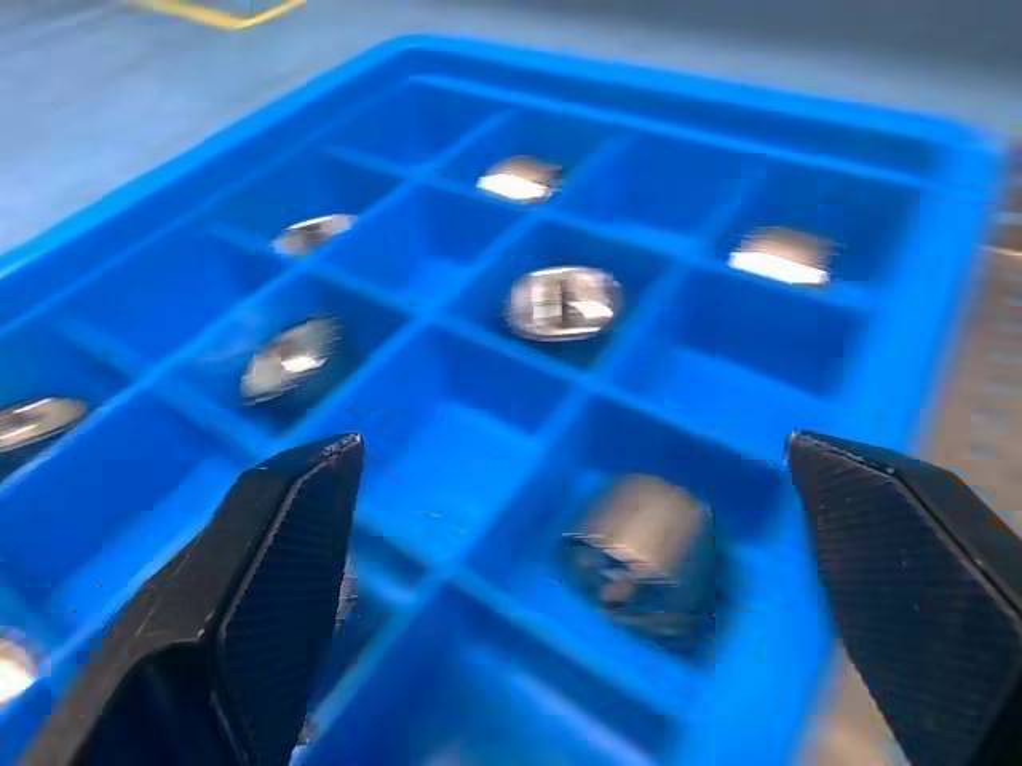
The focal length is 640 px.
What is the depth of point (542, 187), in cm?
24.4
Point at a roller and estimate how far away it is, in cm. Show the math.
Position in the image: (639, 535)
Edges: (586, 511), (715, 597)
Apparent span = √((715 - 586)² + (597 - 511)²) = 155 px
Actual span ≈ 3.4 cm
Depth = focal length · actual span / apparent span = 640 · 3.4 / 155 = 14.0 cm
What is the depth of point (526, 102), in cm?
27.1
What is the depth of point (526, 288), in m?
0.21
